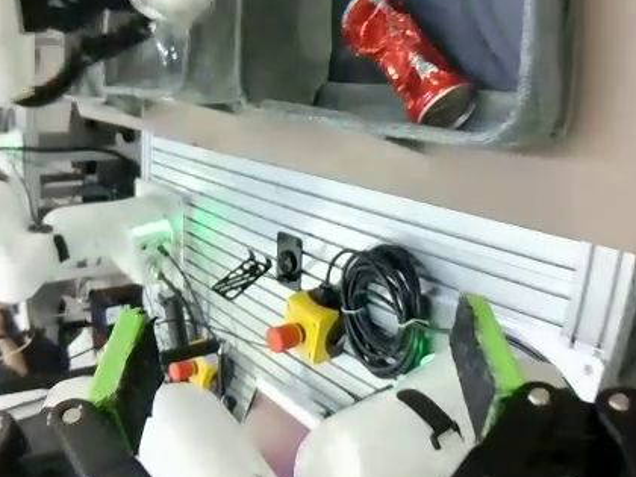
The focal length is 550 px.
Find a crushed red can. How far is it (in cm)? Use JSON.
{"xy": [438, 97], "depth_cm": 36.1}
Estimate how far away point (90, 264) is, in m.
1.070
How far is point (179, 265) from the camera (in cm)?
102.0
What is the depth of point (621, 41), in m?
0.305
